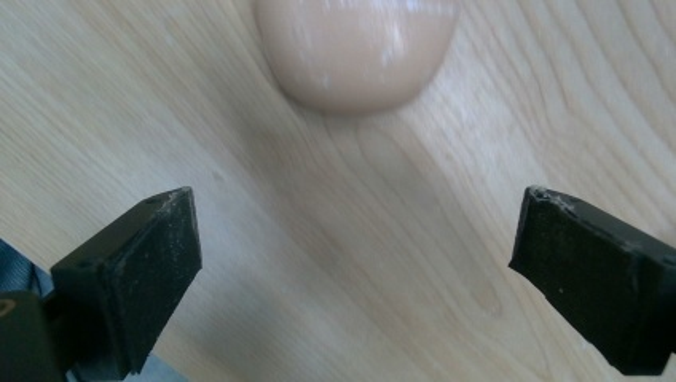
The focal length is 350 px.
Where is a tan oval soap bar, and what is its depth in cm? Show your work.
Position in the image: (356, 51)
Endpoints: (267, 56), (444, 56)
Apparent size = 444 - 267 = 177 px
Actual size ≈ 6.0 cm
Distance from the camera = focal length * actual size / apparent size = 350 * 6.0 / 177 = 11.9 cm
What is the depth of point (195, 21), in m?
0.110
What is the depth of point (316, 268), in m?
0.138
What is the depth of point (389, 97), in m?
0.120
